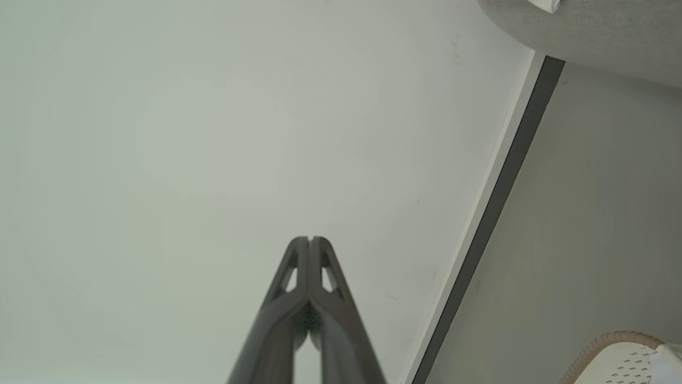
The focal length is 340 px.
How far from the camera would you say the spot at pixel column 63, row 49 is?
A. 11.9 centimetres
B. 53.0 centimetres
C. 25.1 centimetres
B.

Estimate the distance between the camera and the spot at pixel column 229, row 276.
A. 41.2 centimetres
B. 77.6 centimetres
B.

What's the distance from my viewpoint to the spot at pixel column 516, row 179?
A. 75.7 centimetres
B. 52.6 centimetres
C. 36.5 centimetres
A.

